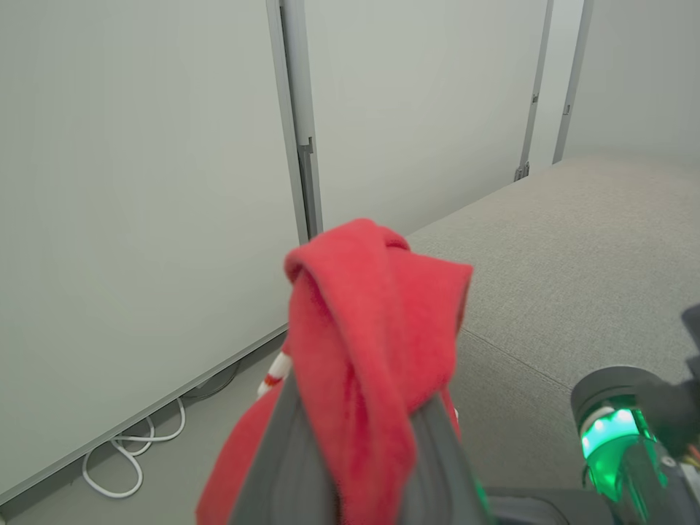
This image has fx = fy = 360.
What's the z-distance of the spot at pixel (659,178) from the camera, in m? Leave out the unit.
0.78
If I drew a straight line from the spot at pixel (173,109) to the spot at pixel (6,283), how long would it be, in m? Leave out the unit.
0.34
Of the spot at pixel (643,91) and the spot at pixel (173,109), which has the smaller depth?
spot at pixel (173,109)
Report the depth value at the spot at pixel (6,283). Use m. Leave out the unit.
0.50
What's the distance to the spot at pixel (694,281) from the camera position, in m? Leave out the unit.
0.45
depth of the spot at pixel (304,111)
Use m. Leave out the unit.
0.72
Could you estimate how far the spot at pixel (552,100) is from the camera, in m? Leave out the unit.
1.27
